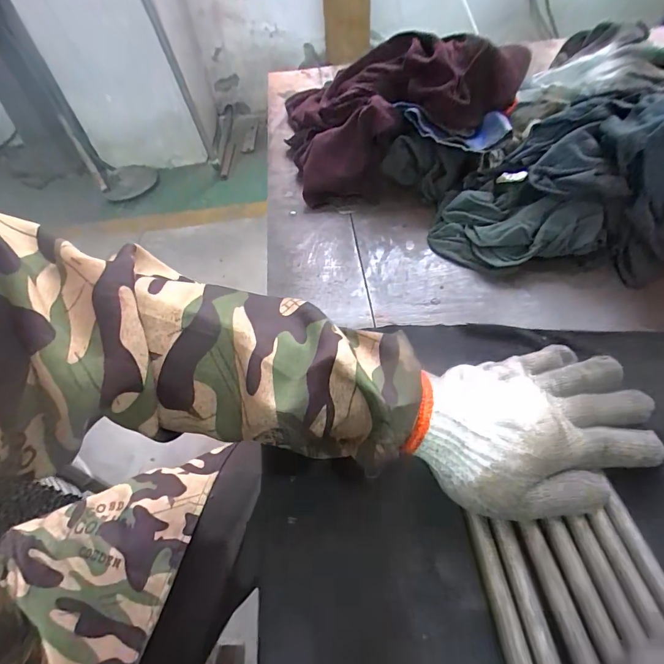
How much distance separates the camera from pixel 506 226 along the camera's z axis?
404 millimetres

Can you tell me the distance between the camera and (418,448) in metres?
0.24

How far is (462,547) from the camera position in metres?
0.25

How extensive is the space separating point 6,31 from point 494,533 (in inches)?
81.94

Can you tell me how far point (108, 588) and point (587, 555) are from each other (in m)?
0.37

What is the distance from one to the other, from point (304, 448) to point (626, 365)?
0.28 metres

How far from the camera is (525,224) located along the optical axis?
39.6 centimetres

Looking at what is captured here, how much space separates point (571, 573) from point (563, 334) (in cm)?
19.7

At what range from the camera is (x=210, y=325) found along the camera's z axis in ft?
0.70

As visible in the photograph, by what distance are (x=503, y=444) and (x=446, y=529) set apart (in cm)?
7.3

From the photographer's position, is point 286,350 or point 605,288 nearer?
point 286,350

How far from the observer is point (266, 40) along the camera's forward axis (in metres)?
1.72

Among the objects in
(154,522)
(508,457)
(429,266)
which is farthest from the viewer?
(429,266)

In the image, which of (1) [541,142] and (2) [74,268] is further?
(1) [541,142]

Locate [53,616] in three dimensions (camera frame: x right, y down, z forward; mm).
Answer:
(-230, 235, 319)

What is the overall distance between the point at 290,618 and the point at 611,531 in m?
0.21

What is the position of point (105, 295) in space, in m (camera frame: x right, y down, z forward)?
(-0.112, -0.018, 0.191)

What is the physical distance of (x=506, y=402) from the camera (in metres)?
0.26

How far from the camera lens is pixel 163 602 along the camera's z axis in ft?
1.07

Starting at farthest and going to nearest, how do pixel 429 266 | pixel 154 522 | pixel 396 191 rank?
pixel 396 191 > pixel 429 266 > pixel 154 522

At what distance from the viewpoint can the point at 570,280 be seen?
39.3cm

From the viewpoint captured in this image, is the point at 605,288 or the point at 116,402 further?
the point at 605,288

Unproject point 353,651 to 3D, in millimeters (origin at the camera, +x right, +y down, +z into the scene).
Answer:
(12, 188, 228)
